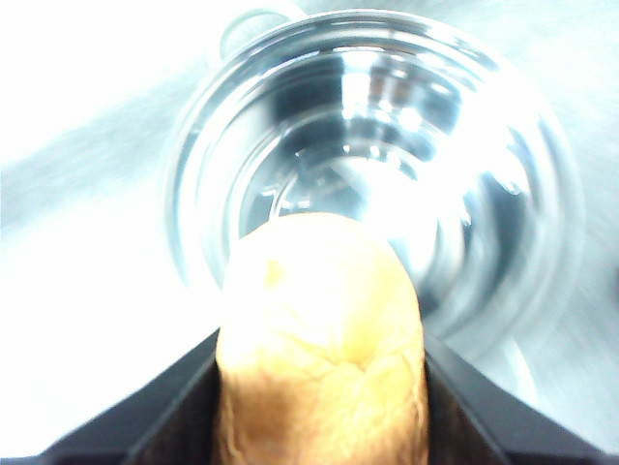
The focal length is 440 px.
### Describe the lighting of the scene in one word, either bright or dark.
bright

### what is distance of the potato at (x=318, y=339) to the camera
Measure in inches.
3.4

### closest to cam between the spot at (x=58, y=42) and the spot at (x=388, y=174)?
spot at (x=388, y=174)

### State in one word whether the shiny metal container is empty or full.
empty

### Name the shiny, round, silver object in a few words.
a metal bowl or pot

